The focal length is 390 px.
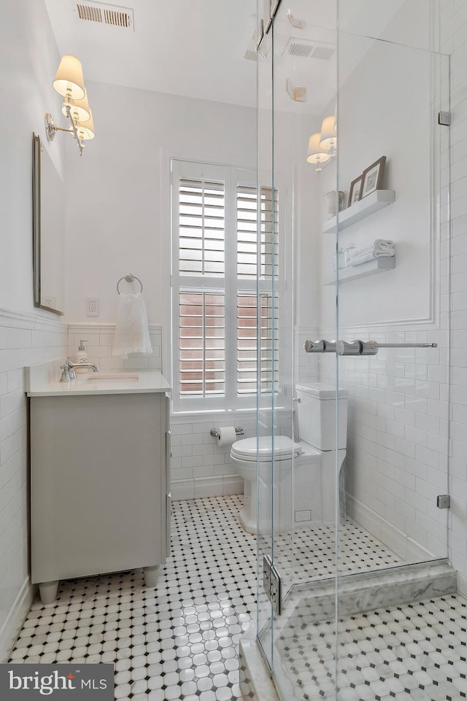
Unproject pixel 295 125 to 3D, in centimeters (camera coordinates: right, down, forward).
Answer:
(16, -58, 100)

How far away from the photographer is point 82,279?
2.43 metres

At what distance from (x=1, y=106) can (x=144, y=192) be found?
1.28m

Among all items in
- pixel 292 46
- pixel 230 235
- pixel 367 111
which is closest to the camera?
pixel 292 46

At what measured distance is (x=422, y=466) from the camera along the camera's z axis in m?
1.39

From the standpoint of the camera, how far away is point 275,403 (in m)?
1.12

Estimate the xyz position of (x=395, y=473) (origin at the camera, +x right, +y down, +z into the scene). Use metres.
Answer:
(0.55, 0.41, 1.30)

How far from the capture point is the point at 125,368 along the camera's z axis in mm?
2480

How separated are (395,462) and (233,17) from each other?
226 centimetres

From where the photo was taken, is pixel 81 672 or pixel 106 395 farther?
pixel 106 395

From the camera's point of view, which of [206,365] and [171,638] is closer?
[171,638]

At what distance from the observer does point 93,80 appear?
2.44 metres

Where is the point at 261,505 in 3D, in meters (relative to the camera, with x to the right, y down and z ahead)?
(0.09, 0.50, 1.26)

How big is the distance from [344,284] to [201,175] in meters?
2.08

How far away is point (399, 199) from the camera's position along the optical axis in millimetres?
1336

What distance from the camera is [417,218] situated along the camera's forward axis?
4.54ft

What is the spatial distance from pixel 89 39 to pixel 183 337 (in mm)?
1752

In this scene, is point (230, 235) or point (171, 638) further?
point (230, 235)

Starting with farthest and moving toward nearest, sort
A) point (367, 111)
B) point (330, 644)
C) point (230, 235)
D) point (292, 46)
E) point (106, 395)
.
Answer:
point (230, 235) > point (106, 395) > point (367, 111) > point (292, 46) > point (330, 644)

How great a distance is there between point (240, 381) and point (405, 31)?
2.00m

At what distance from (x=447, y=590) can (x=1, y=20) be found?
2447 millimetres

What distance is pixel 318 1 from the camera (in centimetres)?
87

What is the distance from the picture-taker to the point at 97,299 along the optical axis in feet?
8.03
